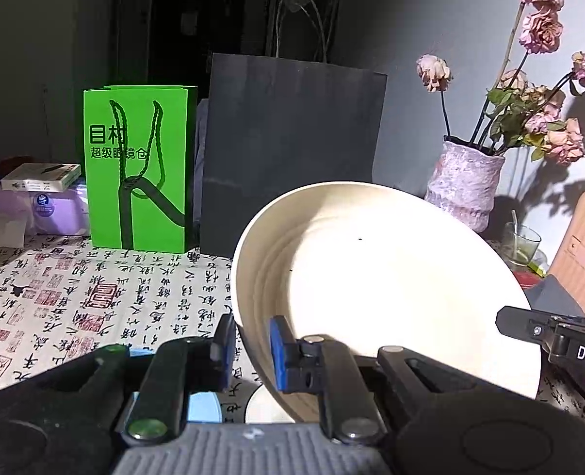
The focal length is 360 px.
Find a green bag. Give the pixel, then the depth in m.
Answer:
(140, 169), 0.535 m

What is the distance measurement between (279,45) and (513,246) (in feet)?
9.112

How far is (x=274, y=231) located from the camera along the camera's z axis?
0.216m

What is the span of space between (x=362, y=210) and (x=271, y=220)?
76mm

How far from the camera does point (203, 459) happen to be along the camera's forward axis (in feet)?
0.168

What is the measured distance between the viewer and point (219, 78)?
49.9 centimetres

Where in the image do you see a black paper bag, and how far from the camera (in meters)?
[291, 154], 0.539 meters

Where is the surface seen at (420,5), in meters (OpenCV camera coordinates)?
(0.632, -1.081, 1.378)

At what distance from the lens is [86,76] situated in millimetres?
2451

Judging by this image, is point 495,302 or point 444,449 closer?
point 444,449

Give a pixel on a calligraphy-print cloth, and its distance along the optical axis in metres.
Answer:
(63, 300), 0.445 metres

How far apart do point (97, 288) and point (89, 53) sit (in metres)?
2.873

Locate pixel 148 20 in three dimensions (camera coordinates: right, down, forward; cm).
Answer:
(-169.0, -265.4, 358.4)

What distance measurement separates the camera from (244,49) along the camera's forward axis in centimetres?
390.3

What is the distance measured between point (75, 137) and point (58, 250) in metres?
2.419

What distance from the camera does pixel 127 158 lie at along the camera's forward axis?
52.4 centimetres

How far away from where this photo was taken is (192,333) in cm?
44.3

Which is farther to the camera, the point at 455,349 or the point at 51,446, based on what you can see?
the point at 455,349

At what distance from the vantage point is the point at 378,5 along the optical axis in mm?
1845

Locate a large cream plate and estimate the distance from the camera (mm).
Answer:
(393, 280), 237 mm

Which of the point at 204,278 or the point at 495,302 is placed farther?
the point at 204,278
